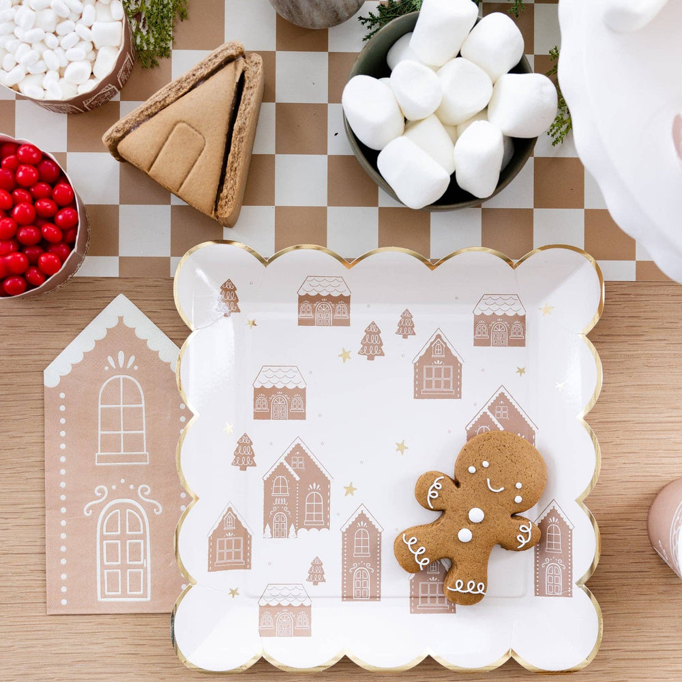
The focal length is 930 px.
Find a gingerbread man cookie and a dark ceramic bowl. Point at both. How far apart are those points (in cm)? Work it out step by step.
Gingerbread man cookie: at (475, 511), depth: about 48.9 cm
Dark ceramic bowl: at (382, 70), depth: about 48.7 cm
Offset across the image: about 23.8 cm
Depth offset = 48.9 - 48.7 = 0.2 cm
Straight-line distance = sqrt(offset across the image^2 + depth offset^2) = sqrt(23.8^2 + 0.2^2) = 23.8 cm
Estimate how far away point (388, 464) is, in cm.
51.1
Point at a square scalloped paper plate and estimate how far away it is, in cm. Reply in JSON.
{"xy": [363, 443], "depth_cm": 51.1}
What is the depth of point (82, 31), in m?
0.48
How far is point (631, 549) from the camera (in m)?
0.52
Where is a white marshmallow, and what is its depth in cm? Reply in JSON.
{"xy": [479, 159], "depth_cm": 45.2}
